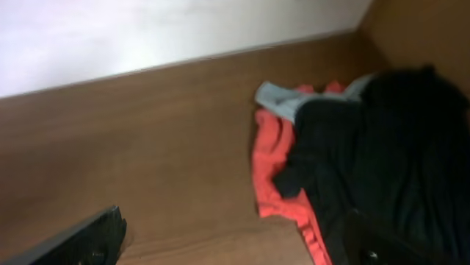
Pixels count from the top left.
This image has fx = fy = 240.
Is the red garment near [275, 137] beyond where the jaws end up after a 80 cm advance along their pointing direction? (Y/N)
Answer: N
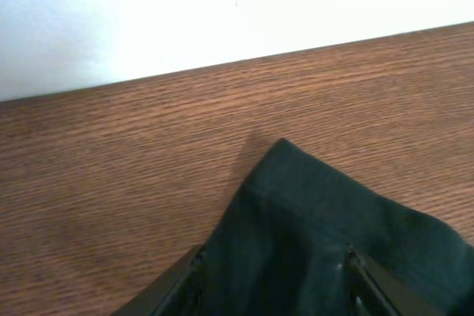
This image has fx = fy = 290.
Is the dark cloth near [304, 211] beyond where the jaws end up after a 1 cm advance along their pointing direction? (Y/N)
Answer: Y
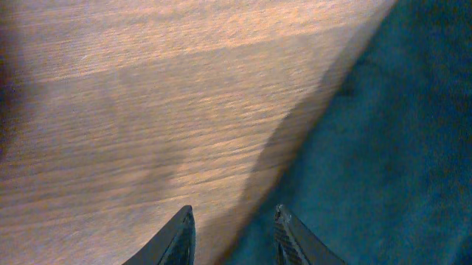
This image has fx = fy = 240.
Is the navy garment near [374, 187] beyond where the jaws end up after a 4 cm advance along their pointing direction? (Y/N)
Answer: Y
